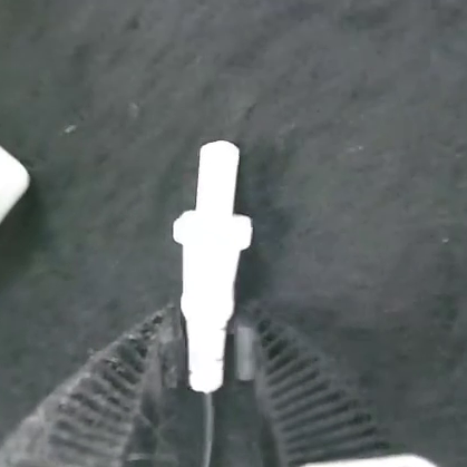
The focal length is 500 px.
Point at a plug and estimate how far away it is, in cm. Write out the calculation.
Position in the image: (208, 264)
Edges: (212, 143), (212, 391)
Apparent size = 391 - 143 = 248 px
Actual size: about 5.6 cm
Depth = focal length * actual size / apparent size = 500 * 5.6 / 248 = 11.3 cm
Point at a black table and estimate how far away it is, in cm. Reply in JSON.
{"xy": [435, 129], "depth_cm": 11.1}
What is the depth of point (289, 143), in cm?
11.2
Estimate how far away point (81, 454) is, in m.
0.08
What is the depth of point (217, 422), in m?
0.12
